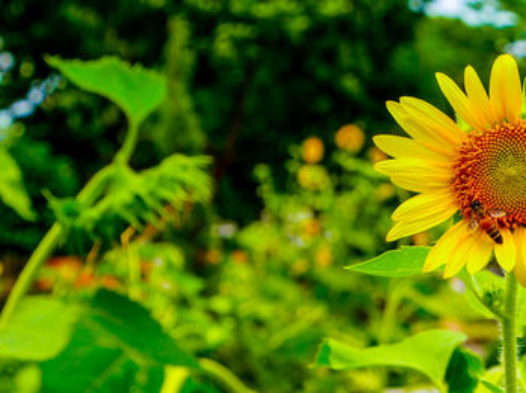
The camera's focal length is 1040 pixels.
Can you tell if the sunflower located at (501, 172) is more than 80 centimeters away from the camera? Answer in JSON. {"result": false}
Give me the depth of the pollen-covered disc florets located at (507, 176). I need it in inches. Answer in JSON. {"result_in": 14.5}
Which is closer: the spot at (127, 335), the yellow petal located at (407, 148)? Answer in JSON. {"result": "yellow petal located at (407, 148)"}
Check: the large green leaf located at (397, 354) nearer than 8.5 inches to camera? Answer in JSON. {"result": false}
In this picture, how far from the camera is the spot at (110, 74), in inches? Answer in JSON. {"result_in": 24.2}
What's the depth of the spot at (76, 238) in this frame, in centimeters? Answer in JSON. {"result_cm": 52.4}
